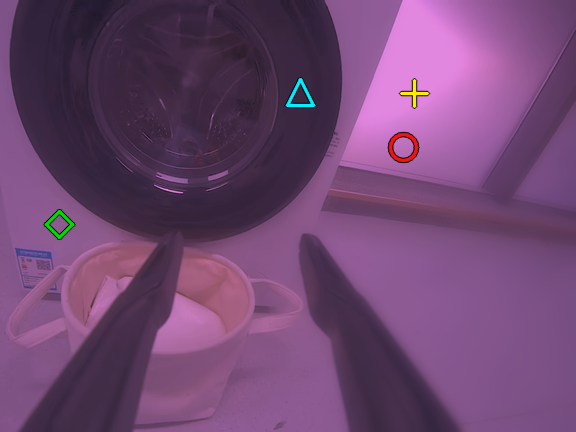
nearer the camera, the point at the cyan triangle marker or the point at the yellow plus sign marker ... the point at the cyan triangle marker
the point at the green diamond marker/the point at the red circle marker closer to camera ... the point at the green diamond marker
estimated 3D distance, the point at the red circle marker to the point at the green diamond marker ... 1743 mm
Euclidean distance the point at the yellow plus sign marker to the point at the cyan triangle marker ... 1418 mm
